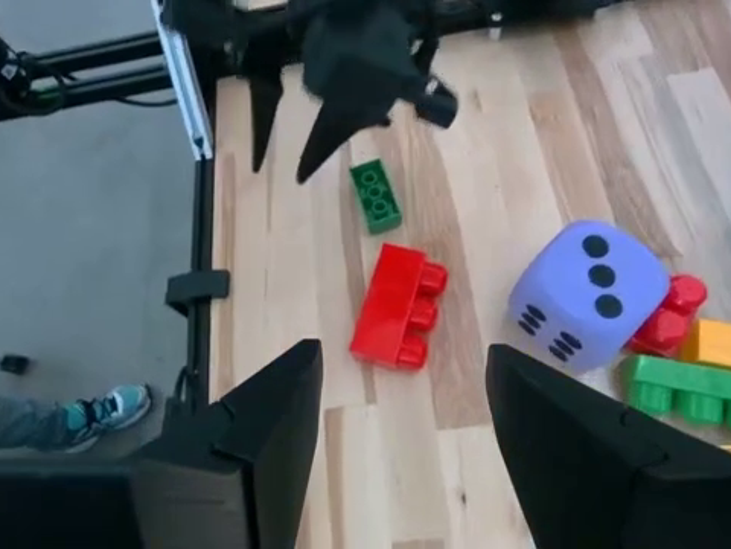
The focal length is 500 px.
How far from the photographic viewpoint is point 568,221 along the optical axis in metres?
0.432

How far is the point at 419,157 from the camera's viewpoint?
1.567 feet

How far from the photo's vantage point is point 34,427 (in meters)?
1.040

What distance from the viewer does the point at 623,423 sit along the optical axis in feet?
0.226

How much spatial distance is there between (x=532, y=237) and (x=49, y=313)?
1498 mm

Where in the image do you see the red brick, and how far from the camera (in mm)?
(395, 305), 390 mm

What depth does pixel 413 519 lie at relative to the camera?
0.357 m

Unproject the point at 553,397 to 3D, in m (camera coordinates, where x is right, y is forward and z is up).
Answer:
(0.029, 0.077, -0.019)

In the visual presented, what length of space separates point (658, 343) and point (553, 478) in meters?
0.331

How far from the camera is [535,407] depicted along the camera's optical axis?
8.2cm

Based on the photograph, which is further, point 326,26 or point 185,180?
point 185,180

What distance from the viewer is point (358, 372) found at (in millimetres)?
405

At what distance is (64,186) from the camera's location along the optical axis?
163.4 cm

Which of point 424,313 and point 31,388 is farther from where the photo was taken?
point 31,388

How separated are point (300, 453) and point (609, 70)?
527 mm

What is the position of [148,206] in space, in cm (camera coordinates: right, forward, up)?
(-68.8, 155.4, 21.5)

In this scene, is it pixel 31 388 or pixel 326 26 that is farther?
pixel 31 388

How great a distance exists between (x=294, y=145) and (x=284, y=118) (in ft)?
0.129
